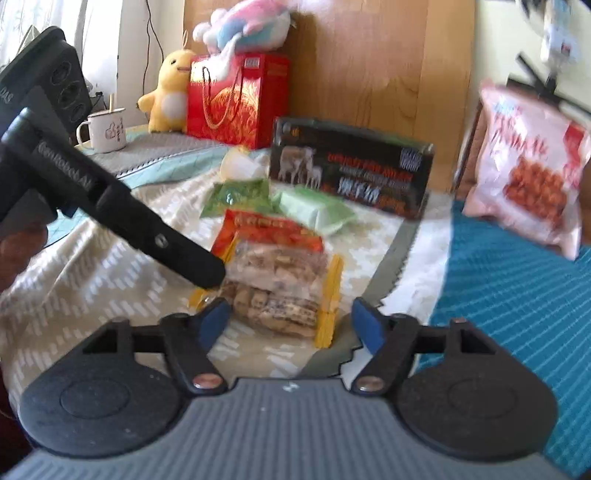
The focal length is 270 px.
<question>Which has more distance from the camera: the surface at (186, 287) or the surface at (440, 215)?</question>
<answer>The surface at (440, 215).</answer>
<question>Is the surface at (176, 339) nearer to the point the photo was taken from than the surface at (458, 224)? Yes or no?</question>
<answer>Yes.</answer>
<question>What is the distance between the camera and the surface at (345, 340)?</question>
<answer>About 147 mm.</answer>
